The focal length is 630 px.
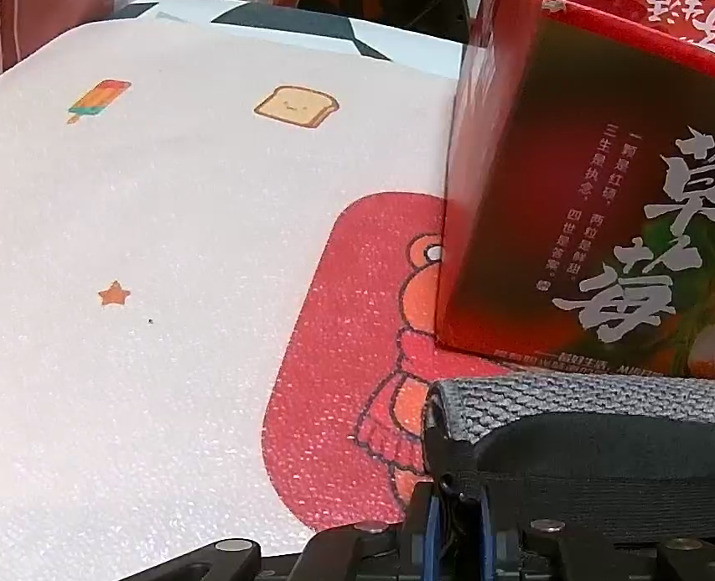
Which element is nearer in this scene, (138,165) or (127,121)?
(138,165)

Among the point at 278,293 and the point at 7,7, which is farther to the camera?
the point at 7,7

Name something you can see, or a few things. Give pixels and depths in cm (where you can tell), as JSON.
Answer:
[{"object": "black sleep mask", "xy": [645, 481]}, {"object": "white cover", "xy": [49, 288], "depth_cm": 21.9}]

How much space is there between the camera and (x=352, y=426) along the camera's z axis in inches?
7.68

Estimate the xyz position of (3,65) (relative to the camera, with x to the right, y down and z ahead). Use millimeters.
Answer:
(-235, -148, 343)

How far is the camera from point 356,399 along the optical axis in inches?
7.98

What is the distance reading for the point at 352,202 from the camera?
11.08 inches

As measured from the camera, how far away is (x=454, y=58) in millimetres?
439

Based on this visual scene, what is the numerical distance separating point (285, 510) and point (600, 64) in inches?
5.83

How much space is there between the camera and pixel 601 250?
18.1 cm

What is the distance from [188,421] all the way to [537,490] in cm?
10.7

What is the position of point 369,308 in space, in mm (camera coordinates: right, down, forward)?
(4, 7, 234)

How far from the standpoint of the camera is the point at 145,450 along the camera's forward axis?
178mm

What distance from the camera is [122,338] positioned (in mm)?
208

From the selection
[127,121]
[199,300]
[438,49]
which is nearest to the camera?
[199,300]

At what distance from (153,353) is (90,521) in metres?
0.064

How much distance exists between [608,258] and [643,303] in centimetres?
2.3

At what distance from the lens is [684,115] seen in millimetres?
146
